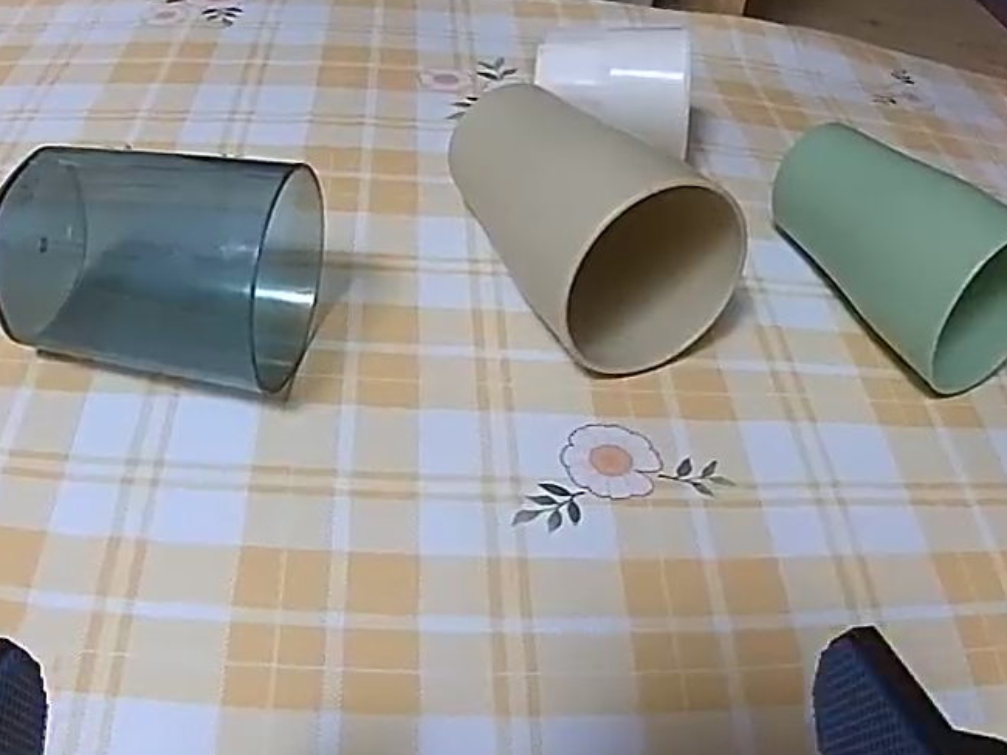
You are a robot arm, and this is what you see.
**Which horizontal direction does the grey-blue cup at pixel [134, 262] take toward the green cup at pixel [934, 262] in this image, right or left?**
Right.

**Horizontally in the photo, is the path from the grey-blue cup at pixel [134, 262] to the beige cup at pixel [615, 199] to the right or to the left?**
Right.

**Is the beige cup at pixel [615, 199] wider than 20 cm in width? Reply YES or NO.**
NO.

